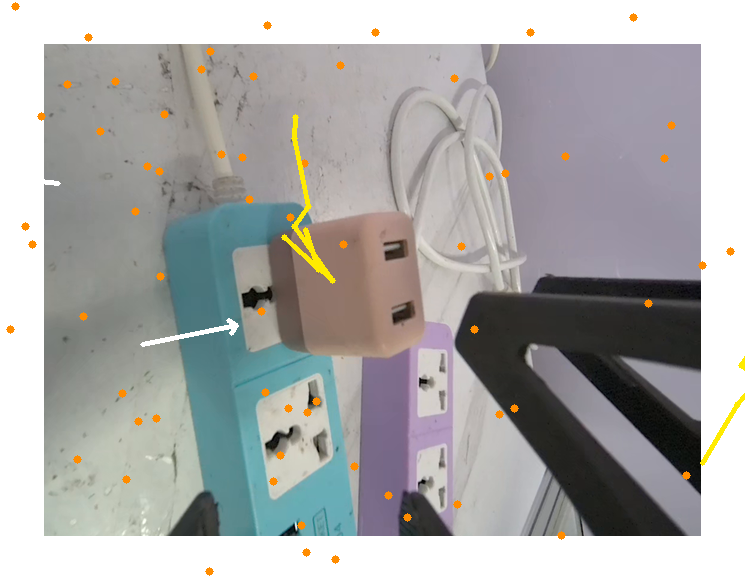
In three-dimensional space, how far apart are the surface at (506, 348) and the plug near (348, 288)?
Estimated: 4.6 cm.
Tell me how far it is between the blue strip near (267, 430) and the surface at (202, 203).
Around 8.7 cm.
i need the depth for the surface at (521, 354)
Depth: 10.1 cm.
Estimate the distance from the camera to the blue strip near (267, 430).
Roughly 14.0 cm.
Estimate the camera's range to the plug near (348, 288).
Somewhere near 12.2 cm.
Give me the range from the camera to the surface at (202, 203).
Around 15.5 cm.
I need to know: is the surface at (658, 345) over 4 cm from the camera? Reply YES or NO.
YES
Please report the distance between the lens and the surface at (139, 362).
13.2 cm from the camera.
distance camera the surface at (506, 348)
Approximately 10.1 cm.
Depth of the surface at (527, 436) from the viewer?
I'd say 9.8 cm.
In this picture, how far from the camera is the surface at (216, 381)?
13.4 cm.
